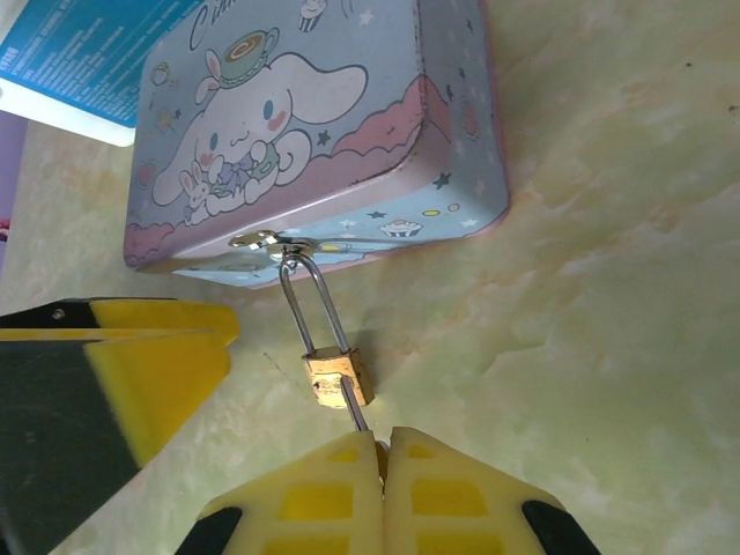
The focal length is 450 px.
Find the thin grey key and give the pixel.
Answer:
(355, 407)

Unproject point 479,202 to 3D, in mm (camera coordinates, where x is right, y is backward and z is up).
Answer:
(39, -166, 28)

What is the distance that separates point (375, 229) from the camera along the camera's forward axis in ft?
0.592

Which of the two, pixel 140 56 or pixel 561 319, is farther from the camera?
pixel 140 56

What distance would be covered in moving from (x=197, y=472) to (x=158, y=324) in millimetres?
125

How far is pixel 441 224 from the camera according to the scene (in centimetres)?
17.8

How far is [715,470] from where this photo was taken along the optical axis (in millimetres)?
132

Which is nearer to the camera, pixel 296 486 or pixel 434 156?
pixel 296 486

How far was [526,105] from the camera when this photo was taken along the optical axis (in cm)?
19.0

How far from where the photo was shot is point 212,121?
19.6 cm

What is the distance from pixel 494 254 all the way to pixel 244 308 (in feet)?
0.527

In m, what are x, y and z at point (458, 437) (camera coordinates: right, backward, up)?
(0.034, -0.181, -0.064)

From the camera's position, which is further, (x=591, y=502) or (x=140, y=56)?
(x=140, y=56)

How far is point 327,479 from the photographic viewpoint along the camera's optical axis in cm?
7.2

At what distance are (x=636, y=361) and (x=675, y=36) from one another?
0.117 metres

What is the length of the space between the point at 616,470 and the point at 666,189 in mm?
96

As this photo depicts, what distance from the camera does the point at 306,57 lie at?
6.46 inches

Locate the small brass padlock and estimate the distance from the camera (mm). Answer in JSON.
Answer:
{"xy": [337, 375], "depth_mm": 200}

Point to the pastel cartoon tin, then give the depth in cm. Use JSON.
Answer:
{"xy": [313, 128], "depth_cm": 15.5}

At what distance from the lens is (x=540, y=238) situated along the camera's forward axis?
0.176 m
